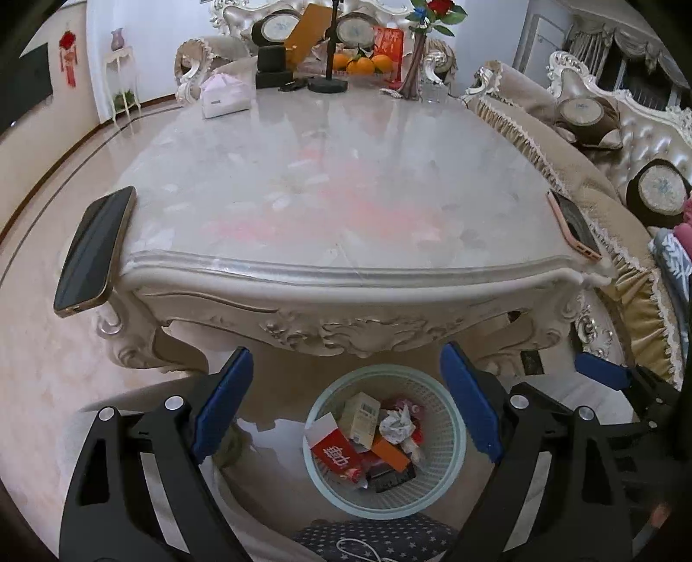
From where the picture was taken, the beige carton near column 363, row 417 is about 394 millimeters away.
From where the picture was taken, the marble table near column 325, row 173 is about 269 millimeters away.
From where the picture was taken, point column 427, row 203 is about 254 millimeters away.
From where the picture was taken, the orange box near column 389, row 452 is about 358 millimeters away.
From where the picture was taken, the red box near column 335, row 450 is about 304 millimeters away.
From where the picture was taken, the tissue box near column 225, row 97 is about 367 millimeters away.
